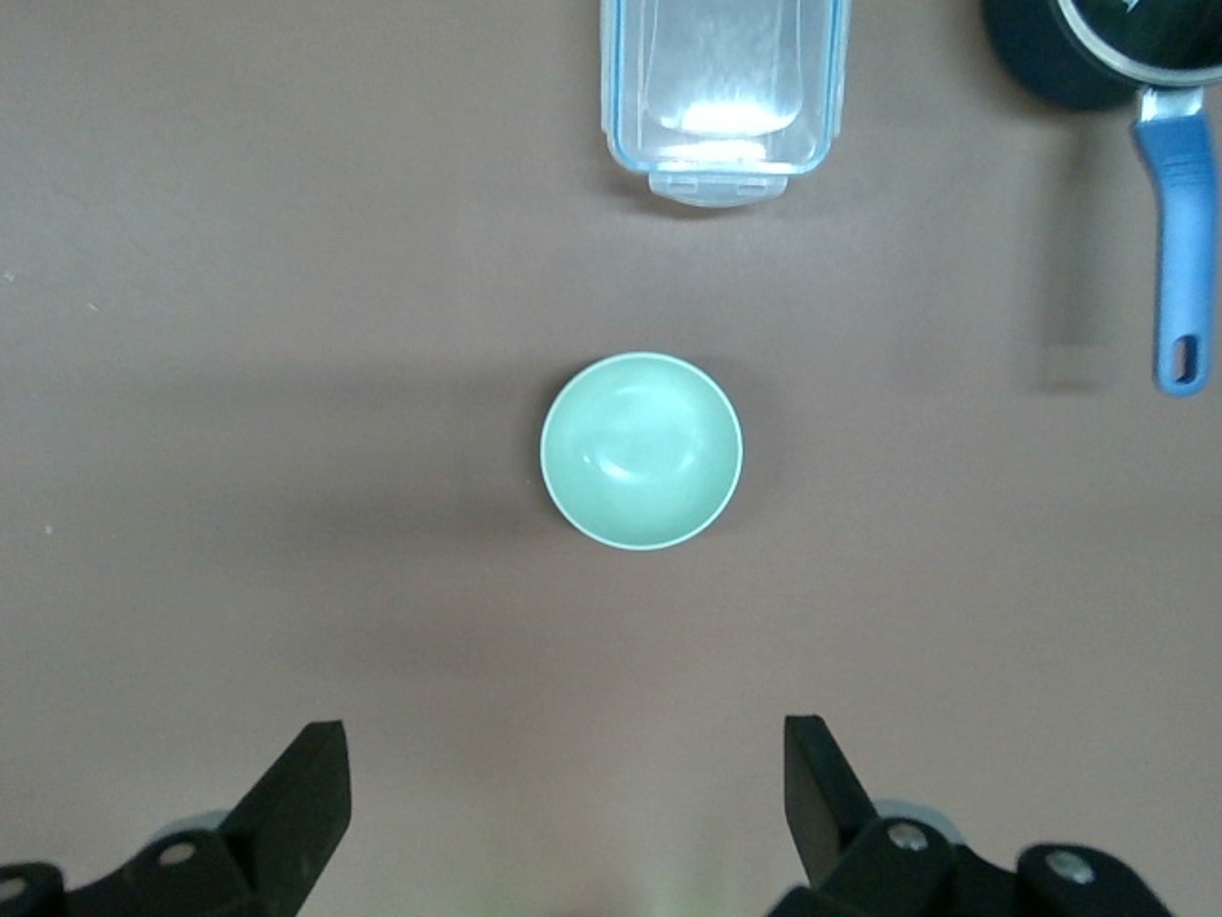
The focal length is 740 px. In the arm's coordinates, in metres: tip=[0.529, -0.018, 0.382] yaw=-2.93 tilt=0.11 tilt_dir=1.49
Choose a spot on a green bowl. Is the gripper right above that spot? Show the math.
Green bowl: at (642, 438)
Going straight down, the gripper lands at: (611, 430)
Error right in the picture ≈ 0.022 m
Error up in the picture ≈ -0.006 m
Picture right, in the arm's axes = (cos(yaw), sin(yaw)) = (cos(-2.93), sin(-2.93)) = (-0.978, -0.210)
Picture up, in the arm's axes = (-sin(yaw), cos(yaw)) = (0.210, -0.978)
Move = error right × picture right + error up × picture up = 0.022 × (-0.978, -0.210) + (-0.006) × (0.210, -0.978) = (-0.023, 0.001) m
Goal = tip + move = (0.529, -0.018) + (-0.023, 0.001) = (0.506, -0.017) m
Length of the move = √((-0.023)² + 0.001²) = 0.023 m
Lined up (within 0.02 m)? 0.023 ≥ 0.02, so no
